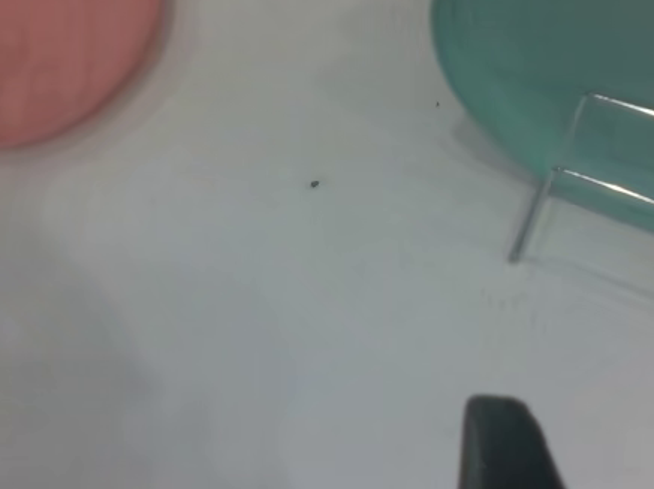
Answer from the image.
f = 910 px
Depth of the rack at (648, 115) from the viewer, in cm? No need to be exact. Approximately 41 cm
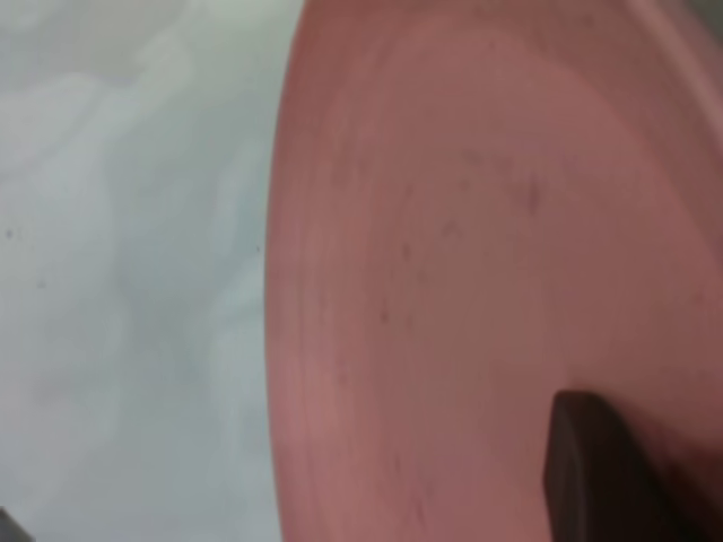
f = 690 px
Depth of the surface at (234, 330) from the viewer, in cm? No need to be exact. Approximately 37 cm
